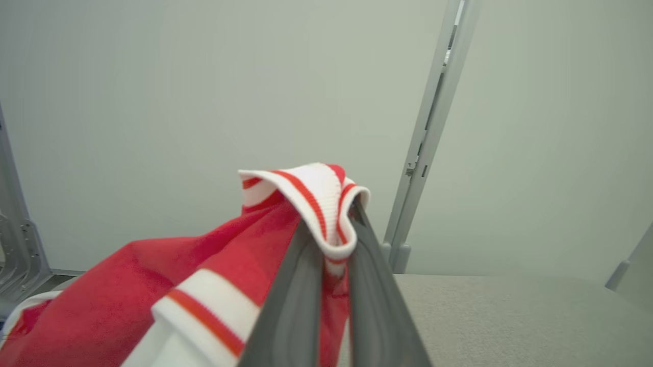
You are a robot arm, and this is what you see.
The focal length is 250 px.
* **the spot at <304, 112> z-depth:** 57 cm
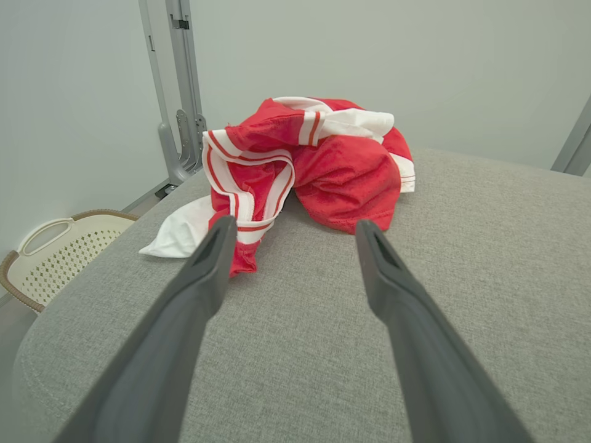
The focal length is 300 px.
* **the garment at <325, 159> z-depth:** 26 cm
